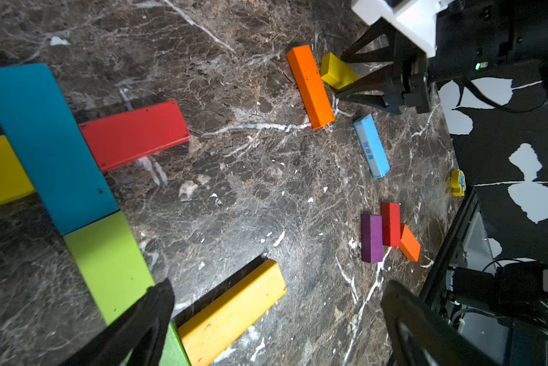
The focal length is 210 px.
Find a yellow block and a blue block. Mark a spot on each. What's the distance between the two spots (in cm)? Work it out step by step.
Yellow block: pixel (222, 321), depth ~ 16.5 cm
Blue block: pixel (366, 131), depth ~ 30.4 cm
Gap across the image ~ 23.4 cm
Depth gap = 30.4 - 16.5 = 13.9 cm
Straight-line distance = sqrt(gap across the image**2 + depth gap**2) = sqrt(23.4**2 + 13.9**2) = 27.2 cm
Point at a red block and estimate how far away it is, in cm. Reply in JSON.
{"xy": [123, 137], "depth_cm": 14.1}
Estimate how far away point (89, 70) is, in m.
0.146
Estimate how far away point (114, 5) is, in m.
0.158
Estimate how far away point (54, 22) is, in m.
0.138
